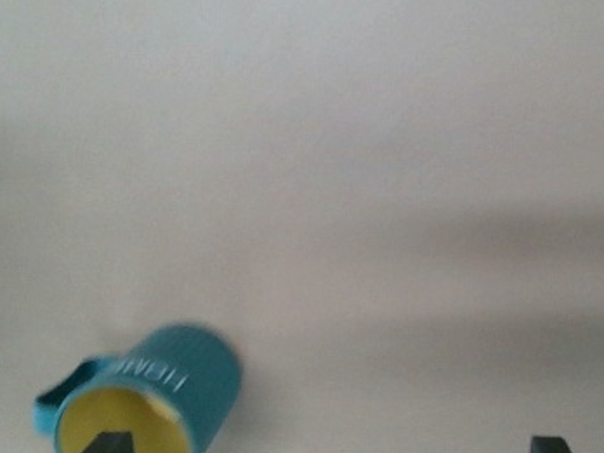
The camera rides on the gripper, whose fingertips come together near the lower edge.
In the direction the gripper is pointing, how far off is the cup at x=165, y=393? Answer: Estimated 20 centimeters.
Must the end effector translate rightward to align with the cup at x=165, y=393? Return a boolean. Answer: False
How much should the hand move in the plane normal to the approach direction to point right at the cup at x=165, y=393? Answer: Go 11 centimeters to the left and 7 centimeters down.
